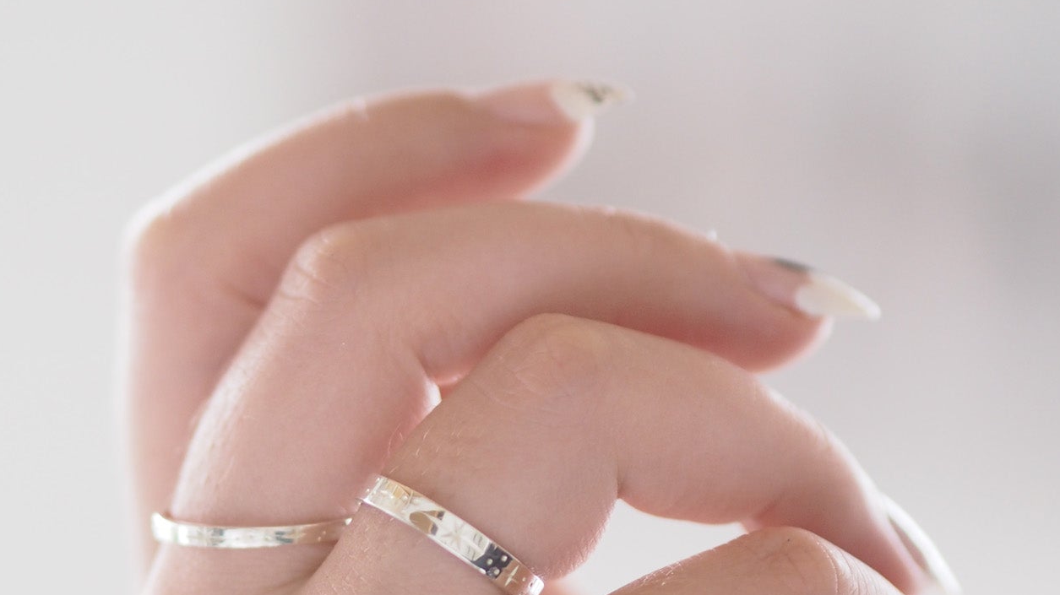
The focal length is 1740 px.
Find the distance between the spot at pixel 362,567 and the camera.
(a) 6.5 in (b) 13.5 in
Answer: (a) 6.5 in
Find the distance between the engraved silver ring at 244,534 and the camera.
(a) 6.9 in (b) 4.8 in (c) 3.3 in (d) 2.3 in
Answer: (a) 6.9 in
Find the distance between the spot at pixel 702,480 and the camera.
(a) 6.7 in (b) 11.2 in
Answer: (a) 6.7 in
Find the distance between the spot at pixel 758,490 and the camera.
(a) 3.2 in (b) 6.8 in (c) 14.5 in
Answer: (b) 6.8 in
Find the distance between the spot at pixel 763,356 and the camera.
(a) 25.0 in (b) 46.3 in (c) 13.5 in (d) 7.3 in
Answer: (d) 7.3 in
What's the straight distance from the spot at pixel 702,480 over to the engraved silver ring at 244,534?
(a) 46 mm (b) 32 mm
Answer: (a) 46 mm
